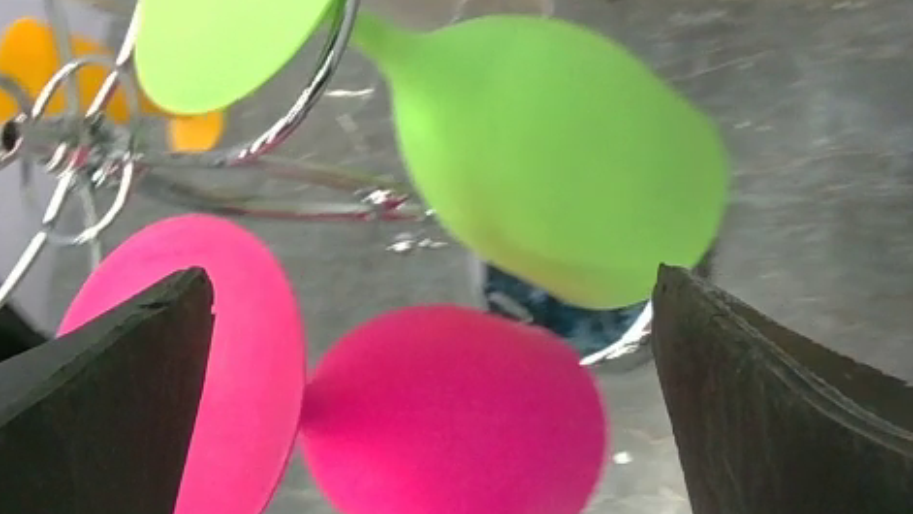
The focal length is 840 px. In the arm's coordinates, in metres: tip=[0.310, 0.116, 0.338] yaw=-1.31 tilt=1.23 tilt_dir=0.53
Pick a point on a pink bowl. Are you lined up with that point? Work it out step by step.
Pink bowl: pixel (454, 410)
Going straight down, the gripper lands at: (851, 352)
Offset right in the picture ≈ -0.051 m
Offset up in the picture ≈ -0.023 m
Picture right, in the arm's axes = (cos(yaw), sin(yaw)) = (cos(-1.31), sin(-1.31)) = (0.258, -0.966)
Picture up, in the arm's axes = (-sin(yaw), cos(yaw)) = (0.966, 0.258)
Move = offset right · picture right + offset up · picture up = -0.051 · (0.258, -0.966) + (-0.023) · (0.966, 0.258) = (-0.035, 0.043) m
Target = tip + move = (0.310, 0.116) + (-0.035, 0.043) = (0.275, 0.159) m
Length of the move = √((-0.035)² + 0.043²) = 0.055 m
Lined up (within 0.02 m)? 0.055 ≥ 0.02, so no
